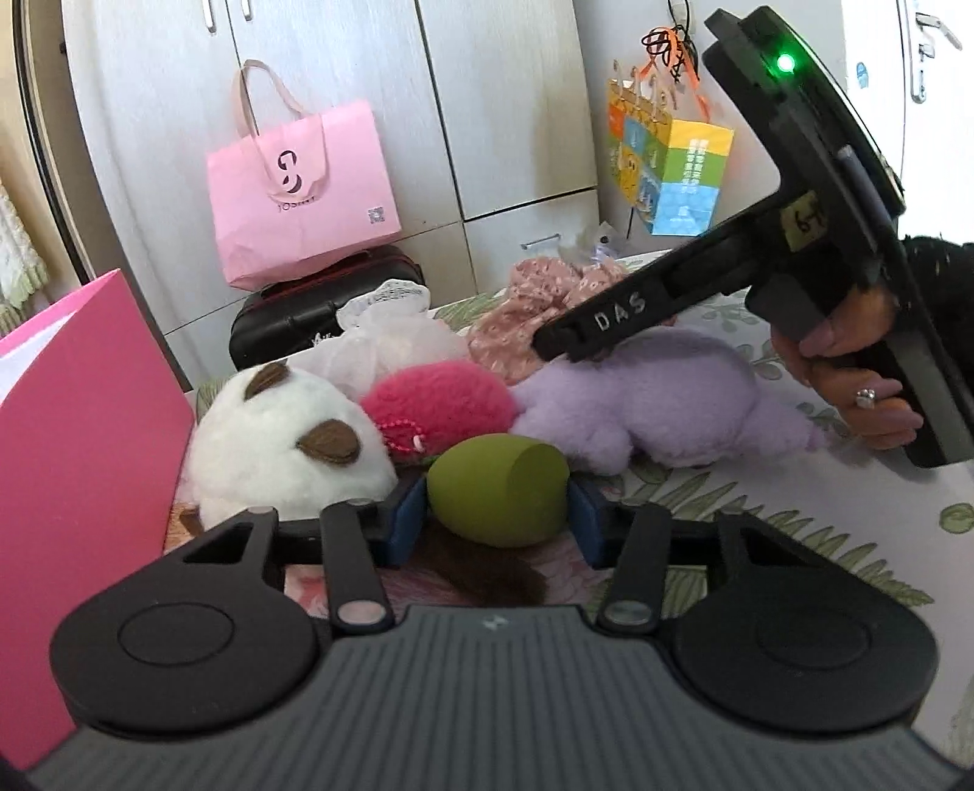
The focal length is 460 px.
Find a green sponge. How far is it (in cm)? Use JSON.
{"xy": [498, 490], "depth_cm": 12.3}
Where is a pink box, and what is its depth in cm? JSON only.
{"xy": [133, 410], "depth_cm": 17.8}
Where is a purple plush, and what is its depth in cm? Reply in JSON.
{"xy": [674, 393], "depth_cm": 15.4}
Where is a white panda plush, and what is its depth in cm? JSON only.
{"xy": [282, 440], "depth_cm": 12.7}
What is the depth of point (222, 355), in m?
0.863
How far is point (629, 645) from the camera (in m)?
0.054
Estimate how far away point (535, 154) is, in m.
0.907
